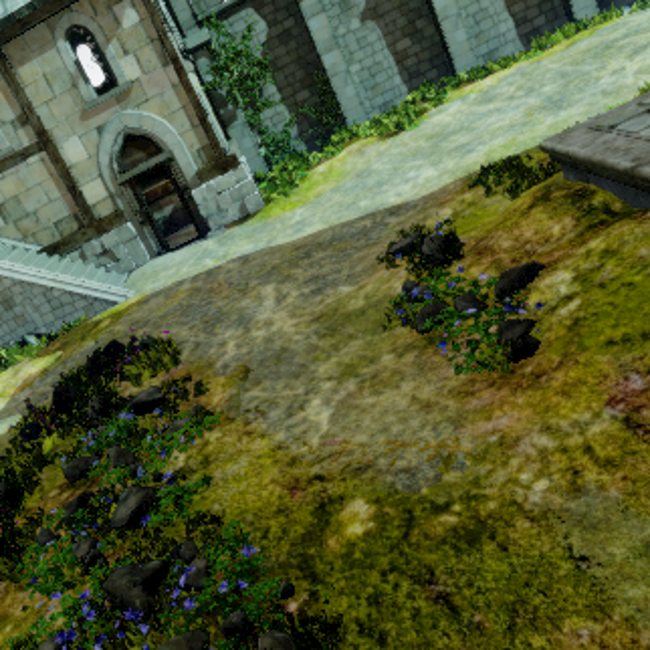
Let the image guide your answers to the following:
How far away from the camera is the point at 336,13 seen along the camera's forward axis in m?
21.4

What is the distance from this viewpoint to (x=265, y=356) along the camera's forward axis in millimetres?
10042

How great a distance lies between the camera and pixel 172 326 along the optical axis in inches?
521

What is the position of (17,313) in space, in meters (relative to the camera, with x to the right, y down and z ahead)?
(-8.40, -0.31, 16.48)

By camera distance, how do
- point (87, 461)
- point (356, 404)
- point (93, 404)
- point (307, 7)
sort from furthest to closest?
point (307, 7), point (93, 404), point (87, 461), point (356, 404)

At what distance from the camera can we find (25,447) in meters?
10.3

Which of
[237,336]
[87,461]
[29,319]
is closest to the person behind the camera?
[87,461]

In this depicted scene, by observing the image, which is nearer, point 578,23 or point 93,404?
point 93,404

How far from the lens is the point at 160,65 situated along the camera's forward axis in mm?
17158

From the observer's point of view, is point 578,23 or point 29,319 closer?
point 29,319

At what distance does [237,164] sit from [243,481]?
500 inches

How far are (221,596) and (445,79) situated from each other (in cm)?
1935

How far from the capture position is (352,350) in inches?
358

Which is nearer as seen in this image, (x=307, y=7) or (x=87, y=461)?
(x=87, y=461)

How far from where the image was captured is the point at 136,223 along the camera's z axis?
61.0 feet

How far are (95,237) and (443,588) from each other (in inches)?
634

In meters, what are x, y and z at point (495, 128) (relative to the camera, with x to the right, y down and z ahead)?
(3.88, -4.64, 16.30)

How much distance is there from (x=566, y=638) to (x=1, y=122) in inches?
720

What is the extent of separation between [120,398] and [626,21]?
1674 cm

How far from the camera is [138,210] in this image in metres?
18.4

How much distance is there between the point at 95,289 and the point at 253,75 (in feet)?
31.6

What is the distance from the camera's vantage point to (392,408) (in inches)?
293

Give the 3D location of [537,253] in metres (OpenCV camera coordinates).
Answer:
(2.63, -0.91, 8.85)
